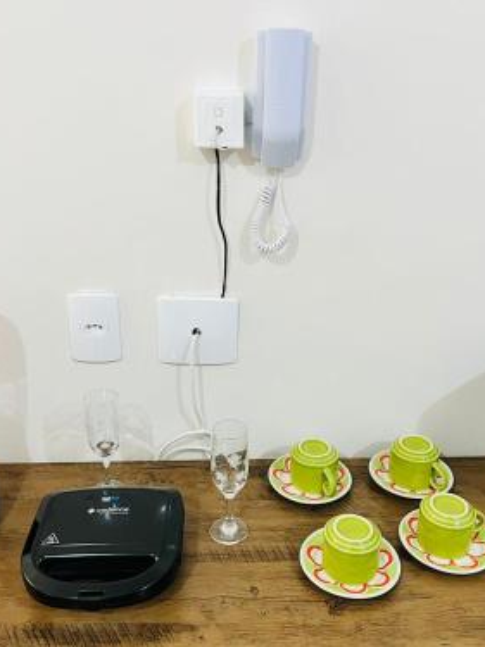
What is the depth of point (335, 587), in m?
0.87
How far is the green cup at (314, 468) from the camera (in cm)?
101.7
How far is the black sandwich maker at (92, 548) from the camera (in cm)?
86.4
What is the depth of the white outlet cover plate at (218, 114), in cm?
91.6
